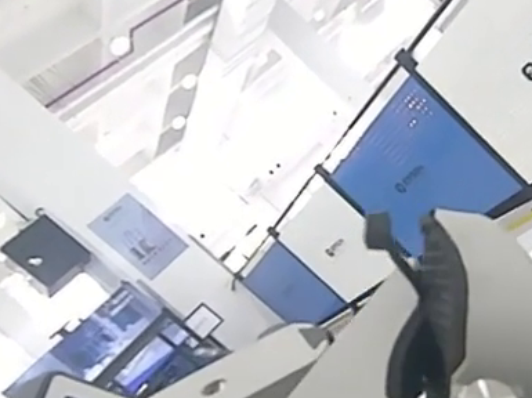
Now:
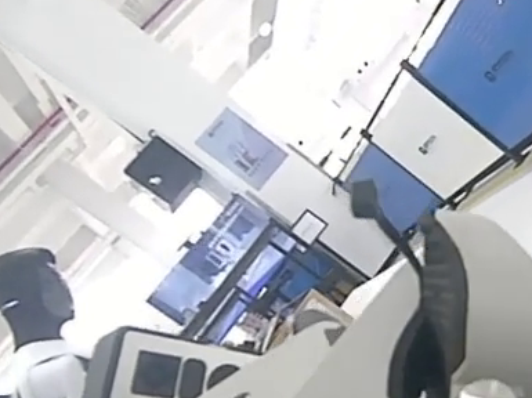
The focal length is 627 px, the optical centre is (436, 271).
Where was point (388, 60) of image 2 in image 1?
[301, 164]
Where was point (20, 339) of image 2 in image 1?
out of view
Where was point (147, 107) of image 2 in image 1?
[38, 184]
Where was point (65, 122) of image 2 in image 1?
out of view
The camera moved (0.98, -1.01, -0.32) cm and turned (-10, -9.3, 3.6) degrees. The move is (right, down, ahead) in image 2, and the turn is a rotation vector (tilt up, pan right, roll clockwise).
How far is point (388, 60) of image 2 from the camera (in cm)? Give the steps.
Match in image 1: (301, 164)
Lens distortion: small
Without the rotation = (301, 164) rotated by (10, 9.3, -3.6) degrees = (391, 56)
Parallax in y = 56 - 60 = -4 px, too small to triangulate
Depth by eye ≈ 783.5 cm
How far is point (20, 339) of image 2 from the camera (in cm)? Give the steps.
Match in image 1: out of view, so can't triangulate
Depth by eye ≈ 163.3 cm
